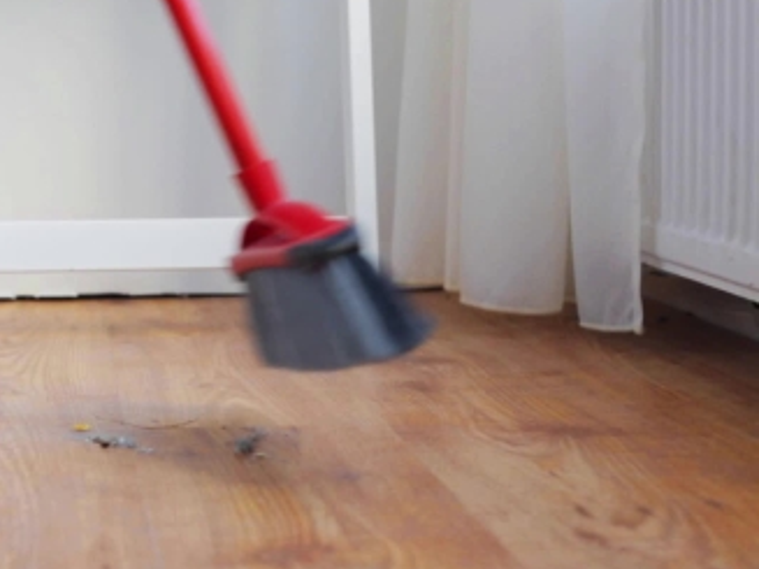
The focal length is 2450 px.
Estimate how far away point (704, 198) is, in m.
2.259
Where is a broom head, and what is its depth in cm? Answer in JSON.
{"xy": [321, 293], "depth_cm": 171.9}
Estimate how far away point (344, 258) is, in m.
1.721
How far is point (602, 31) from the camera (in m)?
2.312
